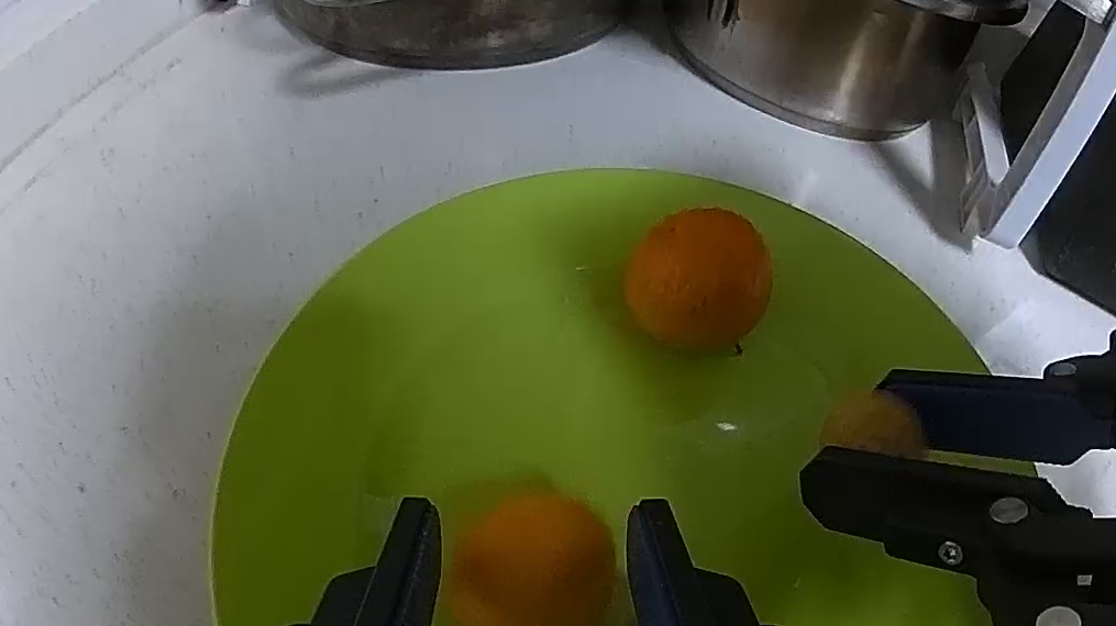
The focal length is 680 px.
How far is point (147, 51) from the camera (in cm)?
28.4
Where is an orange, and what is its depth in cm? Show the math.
Location: (703, 267)
Edges: (698, 209), (698, 350)
Apparent span = 350 − 209 = 141 px
Physical span ≈ 3.7 cm
Distance from the camera = focal length × physical span ÷ apparent span = 680 × 3.7 ÷ 141 = 17.8 cm
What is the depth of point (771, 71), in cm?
25.8
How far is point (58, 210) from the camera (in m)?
0.218
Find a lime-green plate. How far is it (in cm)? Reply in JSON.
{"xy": [471, 360], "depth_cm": 18.2}
